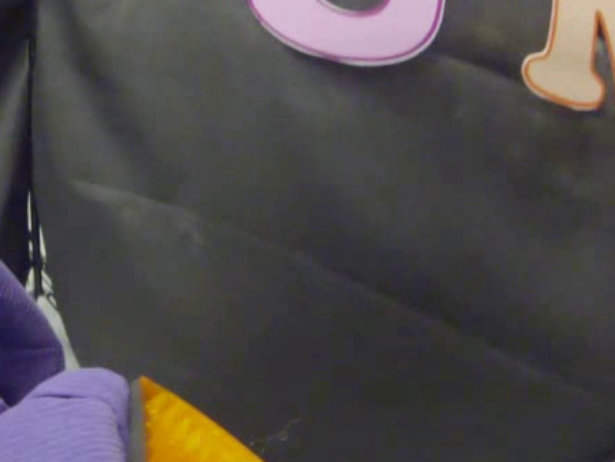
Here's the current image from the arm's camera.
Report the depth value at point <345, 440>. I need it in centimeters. 71.7 cm
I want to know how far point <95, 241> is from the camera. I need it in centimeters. 65.4 cm
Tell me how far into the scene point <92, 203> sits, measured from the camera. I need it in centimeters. 62.4 cm
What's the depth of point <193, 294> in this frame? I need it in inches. 25.6 in
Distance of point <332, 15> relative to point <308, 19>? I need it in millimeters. 32 mm
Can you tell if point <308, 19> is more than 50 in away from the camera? no
